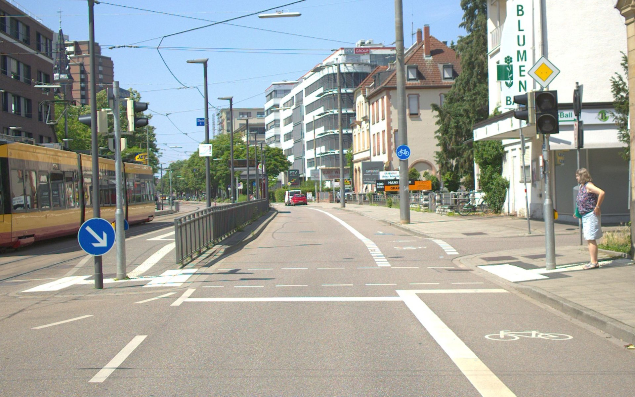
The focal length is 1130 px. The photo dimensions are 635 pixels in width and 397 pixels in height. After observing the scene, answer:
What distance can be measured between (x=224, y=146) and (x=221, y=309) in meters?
14.3

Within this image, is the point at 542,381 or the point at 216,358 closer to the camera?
the point at 542,381

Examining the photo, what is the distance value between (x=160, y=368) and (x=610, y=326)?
5.02 meters

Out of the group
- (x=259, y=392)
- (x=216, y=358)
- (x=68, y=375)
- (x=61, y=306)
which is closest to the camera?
(x=259, y=392)

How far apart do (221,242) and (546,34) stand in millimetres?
18464

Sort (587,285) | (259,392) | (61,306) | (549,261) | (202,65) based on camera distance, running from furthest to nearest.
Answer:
1. (202,65)
2. (549,261)
3. (587,285)
4. (61,306)
5. (259,392)

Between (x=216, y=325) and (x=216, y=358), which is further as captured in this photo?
(x=216, y=325)

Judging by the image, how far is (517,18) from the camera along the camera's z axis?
51.0 m

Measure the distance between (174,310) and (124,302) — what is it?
1601mm

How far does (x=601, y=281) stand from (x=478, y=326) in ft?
16.2

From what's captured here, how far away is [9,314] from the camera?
15.0 m

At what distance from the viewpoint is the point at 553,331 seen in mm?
12518

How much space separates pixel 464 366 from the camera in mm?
10115

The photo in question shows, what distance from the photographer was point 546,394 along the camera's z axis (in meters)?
8.85

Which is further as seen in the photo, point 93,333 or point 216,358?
point 93,333

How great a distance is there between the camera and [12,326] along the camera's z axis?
1355 centimetres

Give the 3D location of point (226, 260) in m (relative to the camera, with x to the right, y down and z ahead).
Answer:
(-1.93, 1.42, 24.41)

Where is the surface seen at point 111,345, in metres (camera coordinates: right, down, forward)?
(-2.07, 1.52, 11.48)

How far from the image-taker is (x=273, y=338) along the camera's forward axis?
39.5 ft

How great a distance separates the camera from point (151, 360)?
1049 centimetres

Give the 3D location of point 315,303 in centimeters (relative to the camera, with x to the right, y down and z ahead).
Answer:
(0, 149, 1568)

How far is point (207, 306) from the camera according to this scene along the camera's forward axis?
15.3 meters

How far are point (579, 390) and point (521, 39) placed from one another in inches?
1325
